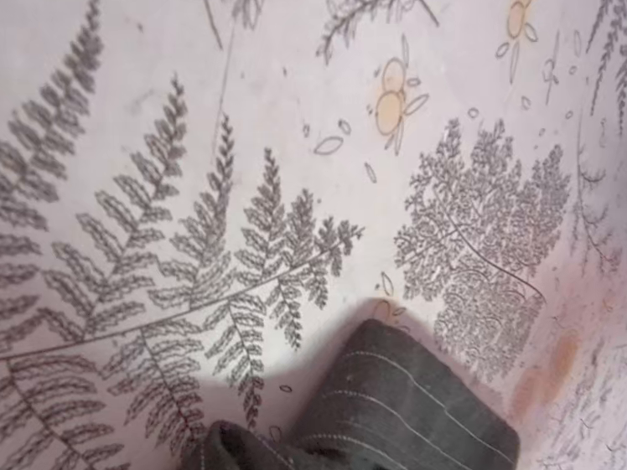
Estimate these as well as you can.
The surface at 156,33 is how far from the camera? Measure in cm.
9.4
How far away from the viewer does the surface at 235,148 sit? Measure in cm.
11.1
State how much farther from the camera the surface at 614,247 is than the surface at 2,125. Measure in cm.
23.5
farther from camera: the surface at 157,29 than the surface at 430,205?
No.
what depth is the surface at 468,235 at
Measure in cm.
19.0
